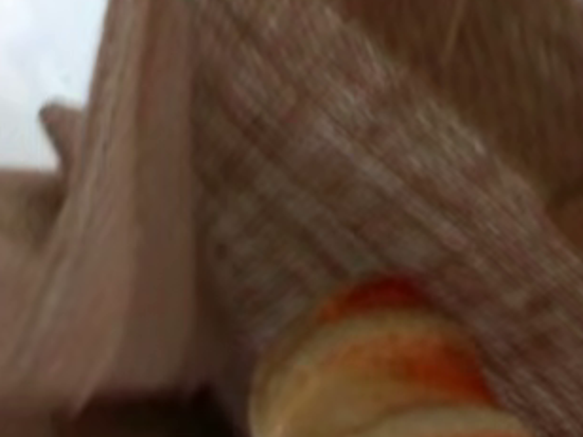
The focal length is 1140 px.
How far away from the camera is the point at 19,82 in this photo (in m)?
0.342

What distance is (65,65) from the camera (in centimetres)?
37.3

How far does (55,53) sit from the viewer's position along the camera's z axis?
37.2 centimetres

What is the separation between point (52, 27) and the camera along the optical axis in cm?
38.0
